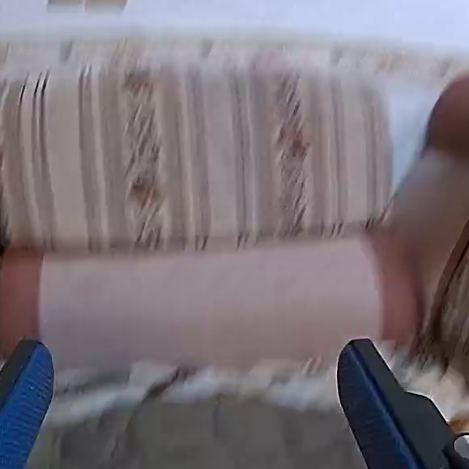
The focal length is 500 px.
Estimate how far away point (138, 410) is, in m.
0.517
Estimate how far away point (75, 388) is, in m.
0.720
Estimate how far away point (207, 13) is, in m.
1.012
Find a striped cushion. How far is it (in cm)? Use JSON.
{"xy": [117, 155], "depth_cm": 86.5}
